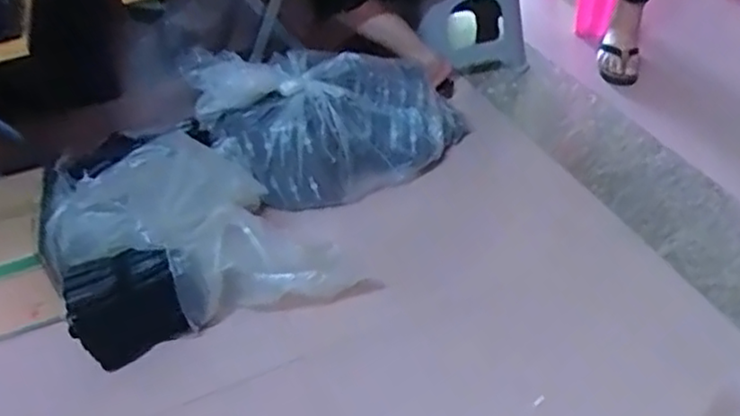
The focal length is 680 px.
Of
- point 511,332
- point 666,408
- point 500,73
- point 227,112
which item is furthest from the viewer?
point 500,73

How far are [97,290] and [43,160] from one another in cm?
39.9

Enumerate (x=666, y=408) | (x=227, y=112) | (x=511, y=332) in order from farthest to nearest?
(x=227, y=112) → (x=511, y=332) → (x=666, y=408)

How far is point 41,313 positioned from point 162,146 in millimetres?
374

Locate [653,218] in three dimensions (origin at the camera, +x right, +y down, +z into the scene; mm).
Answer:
(584, 21, 1410)

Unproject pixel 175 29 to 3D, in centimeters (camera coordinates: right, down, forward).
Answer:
(-60.6, -55.8, 213.2)

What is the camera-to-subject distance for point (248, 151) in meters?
1.429

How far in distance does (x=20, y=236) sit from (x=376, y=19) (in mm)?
962

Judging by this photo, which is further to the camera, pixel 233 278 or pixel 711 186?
pixel 711 186

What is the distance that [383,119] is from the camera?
151.5 cm

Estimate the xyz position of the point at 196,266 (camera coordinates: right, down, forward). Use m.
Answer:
(-0.307, 0.104, 1.209)

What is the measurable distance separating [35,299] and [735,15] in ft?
6.146

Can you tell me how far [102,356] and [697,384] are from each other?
997 millimetres

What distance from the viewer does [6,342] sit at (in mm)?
1249

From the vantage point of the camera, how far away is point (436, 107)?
1.564 meters

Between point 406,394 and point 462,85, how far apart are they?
95.0 centimetres

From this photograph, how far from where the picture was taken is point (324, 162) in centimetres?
143.9

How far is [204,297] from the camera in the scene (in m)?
1.258

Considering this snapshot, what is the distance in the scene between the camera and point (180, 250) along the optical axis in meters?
1.207

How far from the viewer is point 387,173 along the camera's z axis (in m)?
1.515

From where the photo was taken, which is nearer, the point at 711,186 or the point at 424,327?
the point at 424,327

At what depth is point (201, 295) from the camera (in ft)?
4.122
